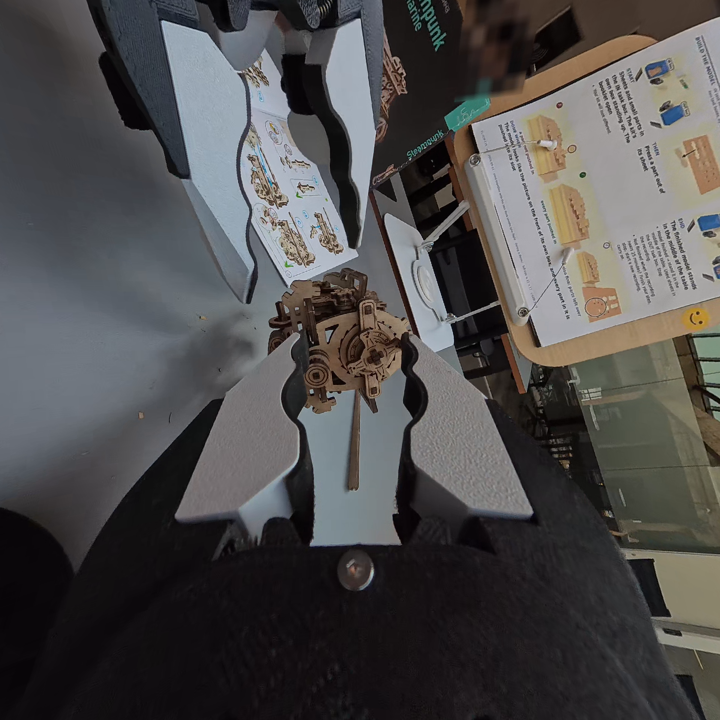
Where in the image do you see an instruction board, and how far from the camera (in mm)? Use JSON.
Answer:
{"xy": [608, 195], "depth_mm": 345}

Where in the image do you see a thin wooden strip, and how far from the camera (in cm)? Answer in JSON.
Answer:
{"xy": [353, 444], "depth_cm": 25.8}

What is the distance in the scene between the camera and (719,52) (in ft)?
1.044

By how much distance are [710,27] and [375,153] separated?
371mm

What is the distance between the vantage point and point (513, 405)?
481.6 cm

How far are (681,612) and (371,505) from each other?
5.496 meters

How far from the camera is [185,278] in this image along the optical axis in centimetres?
17.8

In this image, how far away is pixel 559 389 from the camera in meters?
4.281

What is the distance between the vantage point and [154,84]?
0.094 meters

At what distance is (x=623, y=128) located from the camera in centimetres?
33.8

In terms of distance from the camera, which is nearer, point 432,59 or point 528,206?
point 432,59

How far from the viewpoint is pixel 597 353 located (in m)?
0.358

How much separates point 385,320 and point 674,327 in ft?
1.289

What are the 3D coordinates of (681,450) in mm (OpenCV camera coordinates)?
(3404, 957, 3194)

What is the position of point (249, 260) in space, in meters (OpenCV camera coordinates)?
(-0.052, -0.046, 0.141)

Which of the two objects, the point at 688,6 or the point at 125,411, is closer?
the point at 125,411

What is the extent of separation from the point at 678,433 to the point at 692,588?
1755 mm

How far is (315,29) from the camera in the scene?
0.413 ft

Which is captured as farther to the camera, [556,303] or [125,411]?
[556,303]
